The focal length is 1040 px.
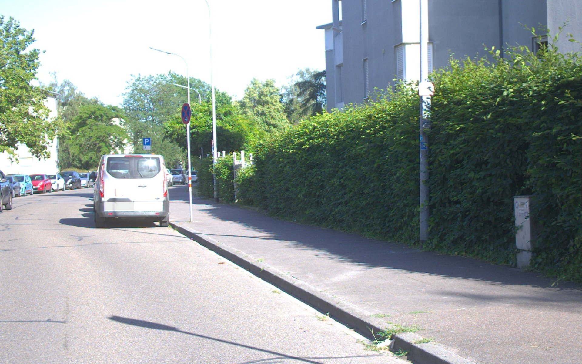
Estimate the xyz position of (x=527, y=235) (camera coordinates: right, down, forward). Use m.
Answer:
(2.97, 0.70, 12.93)

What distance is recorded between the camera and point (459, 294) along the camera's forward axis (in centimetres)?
1102

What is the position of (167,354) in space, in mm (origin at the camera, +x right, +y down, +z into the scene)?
(-997, 1434, 8514)

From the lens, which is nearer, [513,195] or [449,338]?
[449,338]

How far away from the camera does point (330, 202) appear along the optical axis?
2380 centimetres

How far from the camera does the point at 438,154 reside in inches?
628

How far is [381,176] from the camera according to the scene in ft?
61.5

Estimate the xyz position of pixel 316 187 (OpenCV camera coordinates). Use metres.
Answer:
(0.64, 0.21, 24.08)

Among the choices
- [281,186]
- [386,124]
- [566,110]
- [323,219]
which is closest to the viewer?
[566,110]

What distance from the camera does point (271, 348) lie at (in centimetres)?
875

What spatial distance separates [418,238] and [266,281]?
3957 millimetres

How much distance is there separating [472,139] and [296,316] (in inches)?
197

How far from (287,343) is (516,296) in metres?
2.82

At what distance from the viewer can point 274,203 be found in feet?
104

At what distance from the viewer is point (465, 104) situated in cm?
1540

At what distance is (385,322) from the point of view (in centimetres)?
942

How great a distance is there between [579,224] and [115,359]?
232 inches

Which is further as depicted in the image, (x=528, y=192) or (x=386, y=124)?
(x=386, y=124)

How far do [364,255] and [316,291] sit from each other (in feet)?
12.9

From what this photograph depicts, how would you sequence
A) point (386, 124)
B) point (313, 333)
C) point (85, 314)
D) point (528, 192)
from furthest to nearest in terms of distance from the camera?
point (386, 124) → point (528, 192) → point (85, 314) → point (313, 333)

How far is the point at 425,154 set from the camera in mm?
16490

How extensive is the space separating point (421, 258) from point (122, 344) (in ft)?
22.2

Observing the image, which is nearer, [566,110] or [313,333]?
[313,333]
